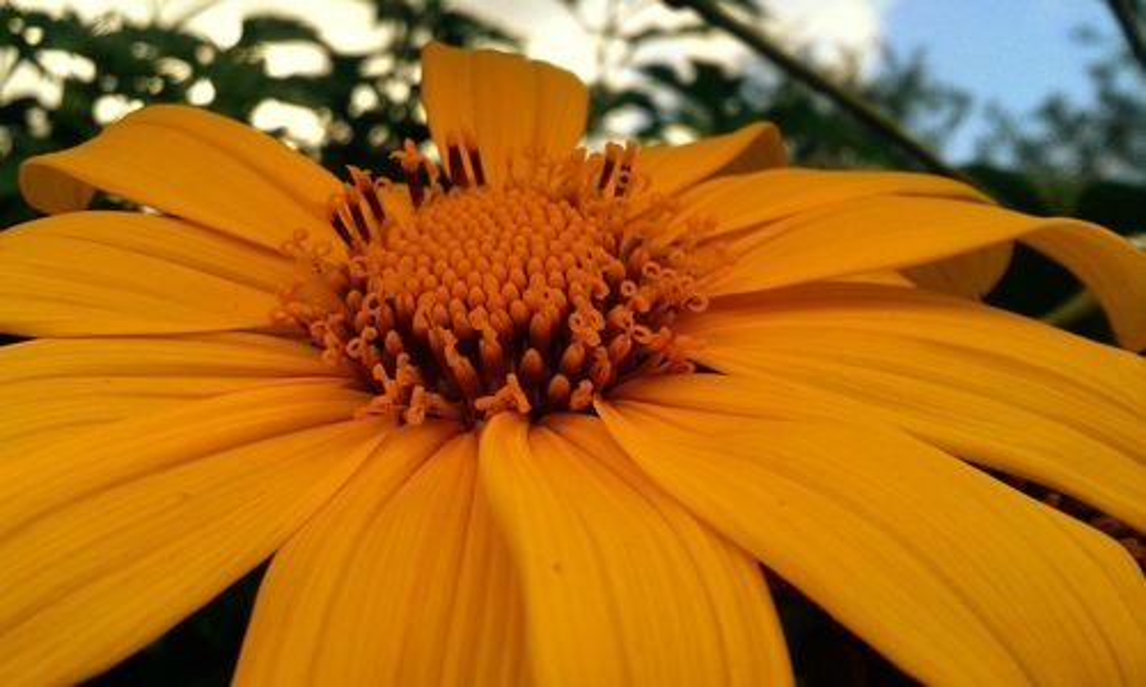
- how far the spot at (21,523) from the yellow petal @ (191,175)
Answer in m.
- 0.051 m
- Does the spot at (21,523) appear closer to the camera than the disc floret @ (500,282) in this picture?
- yes
- How much is the distance from the spot at (8,502) to the disc floret @ (500,282), in m?
- 0.045 m
- Camera-to-yellow petal @ (191,175) range, in m?
- 0.171 m
- The spot at (8,502): more than 0.072 m from the lens or not?
- yes
- How far off is the spot at (1112,395) from whoever took this picture, in m?
- 0.143 m
